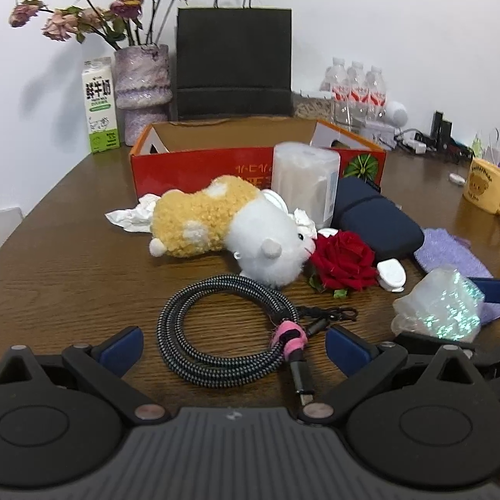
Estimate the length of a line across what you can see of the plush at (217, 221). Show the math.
Actual span ≈ 13.5 cm
Endpoints: (155, 206), (314, 246)
Span in the image = √((314 − 155)² + (246 − 206)²) = 164 px
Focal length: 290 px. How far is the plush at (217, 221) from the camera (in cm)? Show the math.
Distance = focal length × actual span ÷ span in the image = 290 × 13.5 ÷ 164 = 23.9 cm
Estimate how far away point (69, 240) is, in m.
0.289
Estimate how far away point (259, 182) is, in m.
0.336
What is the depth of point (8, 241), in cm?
29.3
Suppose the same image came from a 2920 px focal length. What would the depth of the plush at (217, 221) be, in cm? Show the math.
Distance = focal length × actual span ÷ span in the image = 2920 × 13.5 ÷ 164 = 240.4 cm
